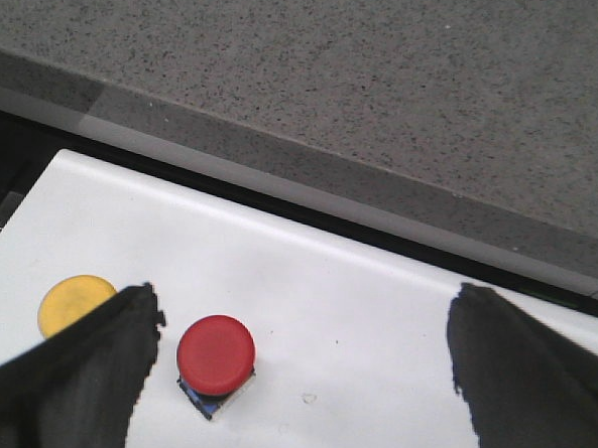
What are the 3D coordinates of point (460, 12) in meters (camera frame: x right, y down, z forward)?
(0.125, -0.164, 0.378)

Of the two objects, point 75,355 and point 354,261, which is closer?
point 75,355

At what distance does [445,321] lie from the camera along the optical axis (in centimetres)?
35.2

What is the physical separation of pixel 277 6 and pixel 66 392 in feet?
1.09

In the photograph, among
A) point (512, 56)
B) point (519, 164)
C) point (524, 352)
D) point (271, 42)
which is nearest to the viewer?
point (524, 352)

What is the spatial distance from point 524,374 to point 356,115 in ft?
0.81

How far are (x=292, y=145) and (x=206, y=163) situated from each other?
8.7cm

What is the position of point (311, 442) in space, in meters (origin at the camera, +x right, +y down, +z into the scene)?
(0.007, 0.129, 0.299)

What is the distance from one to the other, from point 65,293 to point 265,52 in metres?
0.19

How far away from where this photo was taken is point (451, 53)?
1.156ft

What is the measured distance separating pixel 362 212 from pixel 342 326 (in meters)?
0.08

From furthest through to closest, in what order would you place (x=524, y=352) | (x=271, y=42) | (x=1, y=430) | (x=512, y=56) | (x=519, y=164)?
(x=512, y=56)
(x=271, y=42)
(x=519, y=164)
(x=524, y=352)
(x=1, y=430)

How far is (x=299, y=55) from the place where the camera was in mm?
331

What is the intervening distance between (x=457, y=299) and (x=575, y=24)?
1.243 feet

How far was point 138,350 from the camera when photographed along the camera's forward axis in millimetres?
103

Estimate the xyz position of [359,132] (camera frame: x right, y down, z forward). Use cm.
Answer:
(3.8, -5.7, 30.5)

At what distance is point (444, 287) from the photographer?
36.6 cm

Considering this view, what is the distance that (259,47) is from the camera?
33.1 centimetres

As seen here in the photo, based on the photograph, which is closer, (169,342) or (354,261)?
(169,342)

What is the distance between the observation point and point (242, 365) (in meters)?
0.25

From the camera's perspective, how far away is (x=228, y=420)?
11.89 inches

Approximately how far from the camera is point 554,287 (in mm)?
373

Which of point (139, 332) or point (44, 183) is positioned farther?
point (44, 183)
